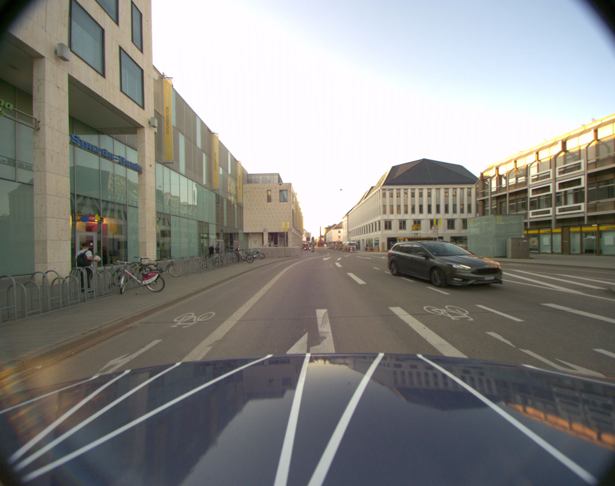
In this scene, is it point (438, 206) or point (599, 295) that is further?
point (438, 206)

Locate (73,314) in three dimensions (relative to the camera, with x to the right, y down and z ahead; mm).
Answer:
(-5919, 1745, 5445)

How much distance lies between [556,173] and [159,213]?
4026 cm

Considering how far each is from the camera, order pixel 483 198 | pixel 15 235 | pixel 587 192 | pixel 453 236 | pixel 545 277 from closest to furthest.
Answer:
pixel 545 277 → pixel 15 235 → pixel 587 192 → pixel 483 198 → pixel 453 236

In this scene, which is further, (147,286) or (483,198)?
(483,198)

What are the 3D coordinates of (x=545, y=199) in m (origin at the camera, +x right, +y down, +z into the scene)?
(28.22, -5.41, 25.69)

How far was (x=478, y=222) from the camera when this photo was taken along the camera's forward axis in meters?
22.2

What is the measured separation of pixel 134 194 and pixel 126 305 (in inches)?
586

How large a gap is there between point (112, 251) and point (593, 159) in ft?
173

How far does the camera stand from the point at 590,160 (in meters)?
20.4

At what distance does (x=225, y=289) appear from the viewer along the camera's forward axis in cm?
842

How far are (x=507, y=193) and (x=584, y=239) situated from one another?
9.18 m

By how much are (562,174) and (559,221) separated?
16.8ft

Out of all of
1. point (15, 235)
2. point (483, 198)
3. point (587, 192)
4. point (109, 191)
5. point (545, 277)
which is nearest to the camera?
point (545, 277)

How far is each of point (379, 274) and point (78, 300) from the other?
11.6 meters

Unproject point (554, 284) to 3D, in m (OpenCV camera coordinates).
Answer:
(8.61, 1.36, 7.57)

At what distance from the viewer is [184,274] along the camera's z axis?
1153 centimetres

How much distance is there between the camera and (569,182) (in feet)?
74.6

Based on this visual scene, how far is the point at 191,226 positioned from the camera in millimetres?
24673

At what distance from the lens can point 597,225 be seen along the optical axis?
20700mm

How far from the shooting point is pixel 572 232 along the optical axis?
75.5 ft

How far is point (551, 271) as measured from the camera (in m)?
11.3

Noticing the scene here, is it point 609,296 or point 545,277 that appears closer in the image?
point 609,296
